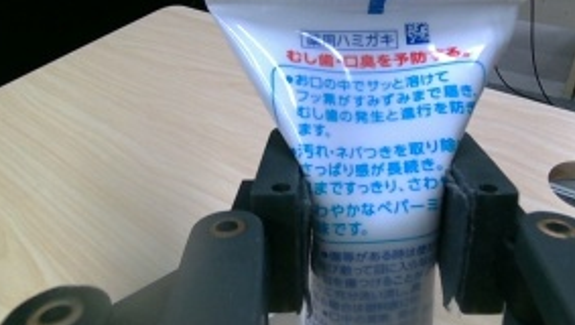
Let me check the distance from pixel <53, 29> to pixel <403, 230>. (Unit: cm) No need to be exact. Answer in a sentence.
I'd say 108cm.
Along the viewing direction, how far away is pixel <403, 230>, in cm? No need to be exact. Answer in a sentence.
Pixel <403, 230> sits about 8cm away.
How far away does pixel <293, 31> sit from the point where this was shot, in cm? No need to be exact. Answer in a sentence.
It's about 8cm away.
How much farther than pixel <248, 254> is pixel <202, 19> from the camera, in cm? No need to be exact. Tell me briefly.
51cm behind.
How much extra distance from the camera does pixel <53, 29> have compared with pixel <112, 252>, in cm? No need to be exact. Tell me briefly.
Something like 66cm.
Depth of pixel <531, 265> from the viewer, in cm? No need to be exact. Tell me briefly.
Roughly 6cm.
